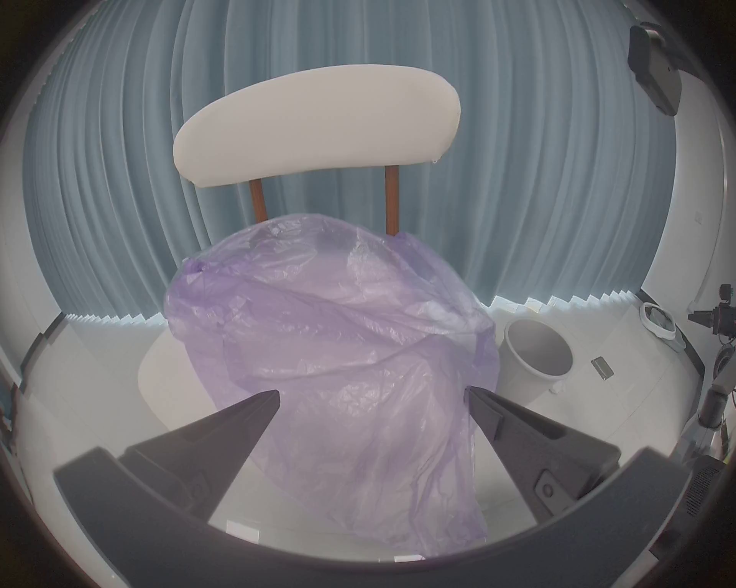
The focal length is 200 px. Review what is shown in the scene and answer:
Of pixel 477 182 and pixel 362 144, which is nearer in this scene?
pixel 362 144

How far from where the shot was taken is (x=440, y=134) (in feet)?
0.731

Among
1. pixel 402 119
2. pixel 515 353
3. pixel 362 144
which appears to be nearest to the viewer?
pixel 402 119

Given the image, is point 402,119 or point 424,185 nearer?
point 402,119

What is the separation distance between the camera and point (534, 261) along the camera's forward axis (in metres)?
0.742

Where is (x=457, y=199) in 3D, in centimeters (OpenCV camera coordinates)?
(32.8, -35.2, 64.3)

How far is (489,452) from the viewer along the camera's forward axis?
1.340 ft

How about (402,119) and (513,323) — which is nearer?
(402,119)

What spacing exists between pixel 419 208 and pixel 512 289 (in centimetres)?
68.2

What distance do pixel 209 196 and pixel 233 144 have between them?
0.478 metres

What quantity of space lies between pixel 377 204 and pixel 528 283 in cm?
82.6

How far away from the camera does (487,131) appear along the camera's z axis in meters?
0.438

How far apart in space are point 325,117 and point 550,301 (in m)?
1.375

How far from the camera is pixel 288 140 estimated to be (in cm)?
27.6

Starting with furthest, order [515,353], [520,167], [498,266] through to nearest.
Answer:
[498,266] → [520,167] → [515,353]

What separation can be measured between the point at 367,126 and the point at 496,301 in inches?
41.12

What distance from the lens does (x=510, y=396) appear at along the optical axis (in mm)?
452

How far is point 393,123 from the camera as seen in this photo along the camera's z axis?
23.7cm

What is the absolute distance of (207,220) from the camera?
0.607 meters

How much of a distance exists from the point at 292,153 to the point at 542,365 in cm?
88.5

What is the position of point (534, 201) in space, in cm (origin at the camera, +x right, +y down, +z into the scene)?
(70.1, -39.4, 62.7)

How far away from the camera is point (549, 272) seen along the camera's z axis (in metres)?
0.794

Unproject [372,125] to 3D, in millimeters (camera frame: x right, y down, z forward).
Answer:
(7, -264, 249)
